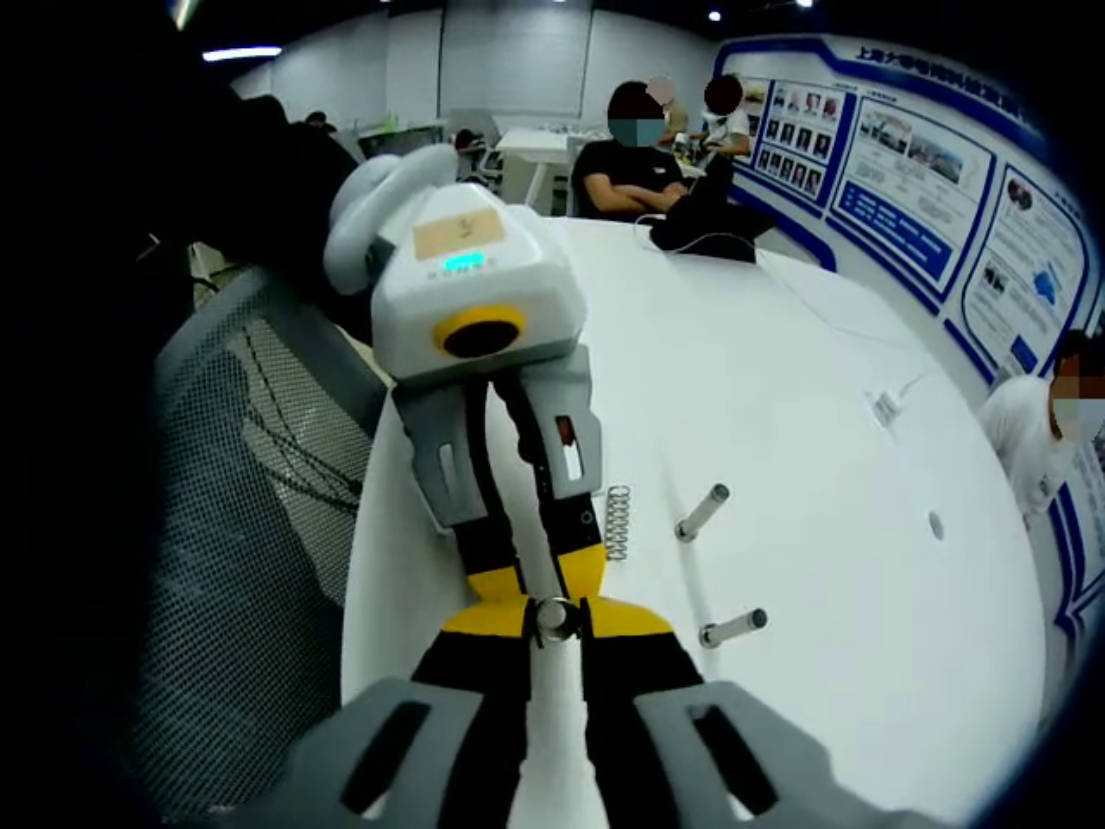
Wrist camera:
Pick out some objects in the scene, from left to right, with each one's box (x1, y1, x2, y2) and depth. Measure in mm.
1. gray mesh chair: [447, 109, 502, 192], 2709 mm
2. white desk: [496, 128, 704, 207], 1461 mm
3. metal spring: [604, 485, 630, 561], 236 mm

